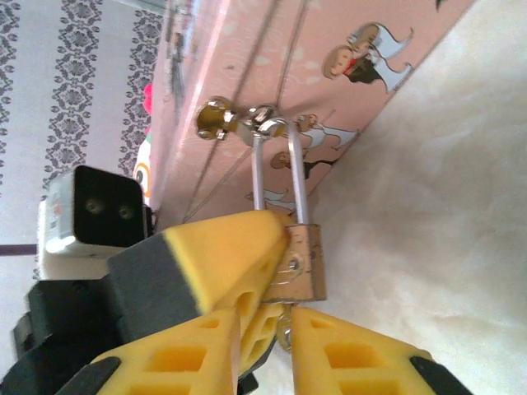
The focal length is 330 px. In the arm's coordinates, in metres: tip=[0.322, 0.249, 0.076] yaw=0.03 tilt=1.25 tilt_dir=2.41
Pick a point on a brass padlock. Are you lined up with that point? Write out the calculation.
Brass padlock: at (308, 262)
Going straight down, the gripper lands at: (428, 313)
Offset right in the picture ≈ 0.000 m
Offset up in the picture ≈ 0.017 m
Picture right, in the arm's axes = (cos(yaw), sin(yaw)) = (cos(0.03), sin(0.03)) = (1.000, 0.030)
Picture up, in the arm's axes = (-sin(yaw), cos(yaw)) = (-0.030, 1.000)
Move = offset right × picture right + offset up × picture up = 0.000 × (1.000, 0.030) + 0.017 × (-0.030, 1.000) = (-0.001, 0.017) m
Goal = tip + move = (0.322, 0.249) + (-0.001, 0.017) = (0.321, 0.266) m
Distance to move = √((-0.001)² + 0.017²) = 0.017 m
Lined up (within 0.02 m)? 0.017 < 0.02, so yes
